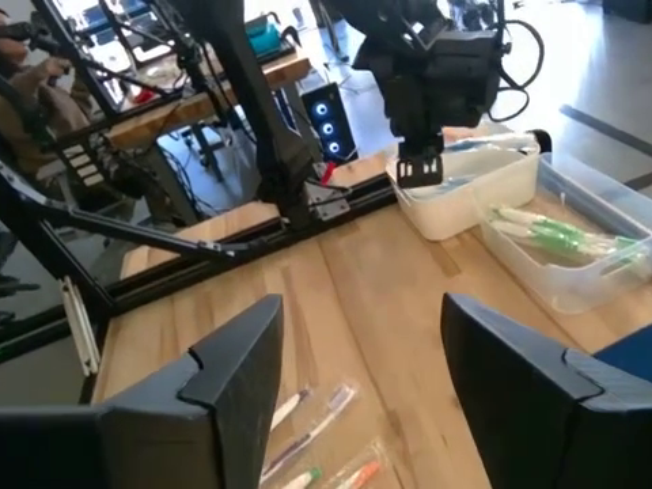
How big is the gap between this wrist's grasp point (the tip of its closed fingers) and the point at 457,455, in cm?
37.2

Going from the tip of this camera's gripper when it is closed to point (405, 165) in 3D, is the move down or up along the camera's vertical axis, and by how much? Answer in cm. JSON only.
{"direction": "up", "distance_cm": 11.6}

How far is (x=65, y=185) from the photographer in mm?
1764

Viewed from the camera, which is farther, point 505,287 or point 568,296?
point 505,287

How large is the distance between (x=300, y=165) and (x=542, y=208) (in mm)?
352

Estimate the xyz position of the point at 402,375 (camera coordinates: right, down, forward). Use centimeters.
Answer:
(8.6, 14.7, 49.7)

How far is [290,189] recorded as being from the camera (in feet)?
2.215

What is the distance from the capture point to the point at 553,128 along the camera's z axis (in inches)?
88.73

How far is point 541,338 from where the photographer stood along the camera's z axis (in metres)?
0.081

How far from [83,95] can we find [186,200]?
0.549 m

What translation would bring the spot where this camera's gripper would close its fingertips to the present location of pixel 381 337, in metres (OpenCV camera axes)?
(0.056, 0.096, 0.435)

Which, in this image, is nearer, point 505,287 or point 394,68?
point 394,68

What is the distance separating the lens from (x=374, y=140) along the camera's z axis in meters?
2.675

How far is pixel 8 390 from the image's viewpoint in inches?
27.11

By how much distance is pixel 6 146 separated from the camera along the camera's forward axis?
185.1 centimetres

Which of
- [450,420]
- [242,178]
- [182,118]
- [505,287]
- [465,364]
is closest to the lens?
[465,364]

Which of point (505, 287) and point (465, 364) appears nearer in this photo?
point (465, 364)

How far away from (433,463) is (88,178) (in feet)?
5.580

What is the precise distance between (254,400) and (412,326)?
487 millimetres

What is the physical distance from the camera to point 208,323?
662mm

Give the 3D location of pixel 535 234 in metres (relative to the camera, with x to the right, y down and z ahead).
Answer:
(0.260, -0.013, 0.545)

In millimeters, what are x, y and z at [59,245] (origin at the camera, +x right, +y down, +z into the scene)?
(-391, 1, 648)

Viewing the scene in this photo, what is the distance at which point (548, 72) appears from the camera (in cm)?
274.4

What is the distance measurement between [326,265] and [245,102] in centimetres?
26.3

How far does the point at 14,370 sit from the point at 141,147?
1.067 metres

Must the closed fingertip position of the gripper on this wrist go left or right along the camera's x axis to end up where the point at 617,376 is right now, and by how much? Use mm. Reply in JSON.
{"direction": "right", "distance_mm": 33}

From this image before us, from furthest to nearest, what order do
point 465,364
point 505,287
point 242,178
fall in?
point 242,178, point 505,287, point 465,364
